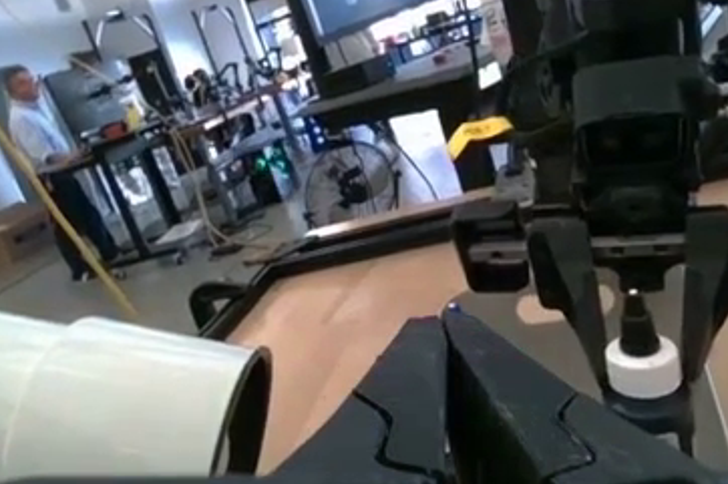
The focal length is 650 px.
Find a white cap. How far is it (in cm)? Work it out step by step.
Position in the image: (644, 378)
Opposite edges: (608, 369), (678, 366)
Span in the image = √((678 − 608)² + (369 − 366)²) = 70 px
True span ≈ 2.6 cm
Depth = focal length × true span ÷ span in the image = 650 × 2.6 ÷ 70 = 24.1 cm
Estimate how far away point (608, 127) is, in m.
0.300
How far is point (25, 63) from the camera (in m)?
5.342
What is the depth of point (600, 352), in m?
0.281
